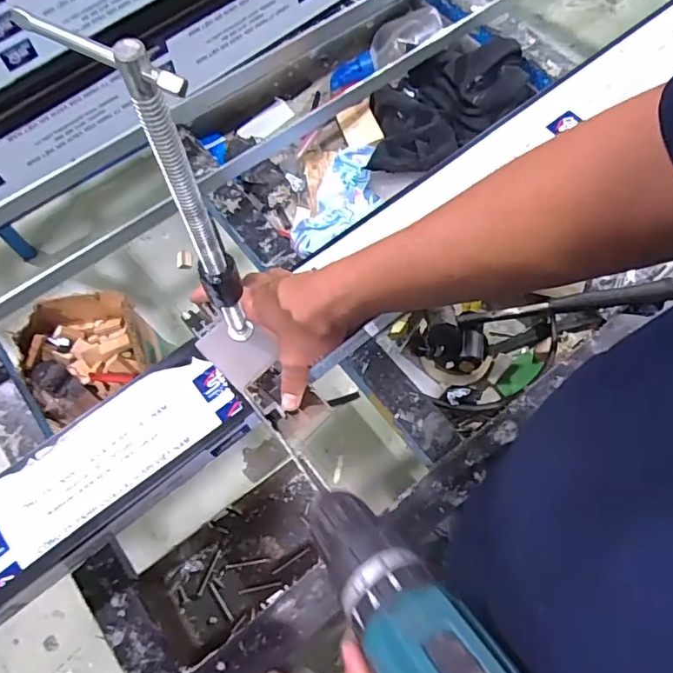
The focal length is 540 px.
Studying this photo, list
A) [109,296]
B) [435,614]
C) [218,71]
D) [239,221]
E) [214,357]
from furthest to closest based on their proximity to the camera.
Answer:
[109,296], [218,71], [239,221], [214,357], [435,614]

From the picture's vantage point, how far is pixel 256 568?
60.2 cm

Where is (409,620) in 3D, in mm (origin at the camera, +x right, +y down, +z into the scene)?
(34, 134, 253)

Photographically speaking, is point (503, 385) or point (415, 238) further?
point (503, 385)

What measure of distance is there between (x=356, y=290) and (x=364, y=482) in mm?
1039

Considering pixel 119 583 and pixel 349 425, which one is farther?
pixel 349 425

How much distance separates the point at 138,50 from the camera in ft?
0.736

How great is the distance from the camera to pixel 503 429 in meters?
0.554

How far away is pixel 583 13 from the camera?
2.036m

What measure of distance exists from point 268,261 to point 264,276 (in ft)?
0.468

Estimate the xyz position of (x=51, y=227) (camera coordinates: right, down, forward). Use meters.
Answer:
(-0.863, -0.330, 1.605)

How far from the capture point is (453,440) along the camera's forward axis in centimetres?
55.1

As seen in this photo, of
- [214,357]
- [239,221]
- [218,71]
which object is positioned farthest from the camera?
[218,71]

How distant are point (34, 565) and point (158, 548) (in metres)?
0.940

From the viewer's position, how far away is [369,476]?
53.23 inches

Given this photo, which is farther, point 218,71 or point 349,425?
point 349,425

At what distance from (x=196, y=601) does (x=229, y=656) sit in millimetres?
128

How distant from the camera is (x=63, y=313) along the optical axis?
1.295 metres

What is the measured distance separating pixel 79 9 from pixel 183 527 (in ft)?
3.676

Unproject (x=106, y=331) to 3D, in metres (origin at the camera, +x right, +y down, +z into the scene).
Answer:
(-0.577, -0.012, 1.330)

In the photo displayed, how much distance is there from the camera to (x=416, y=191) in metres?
0.603

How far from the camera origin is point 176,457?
1.612 ft

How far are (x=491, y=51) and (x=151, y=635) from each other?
0.794m
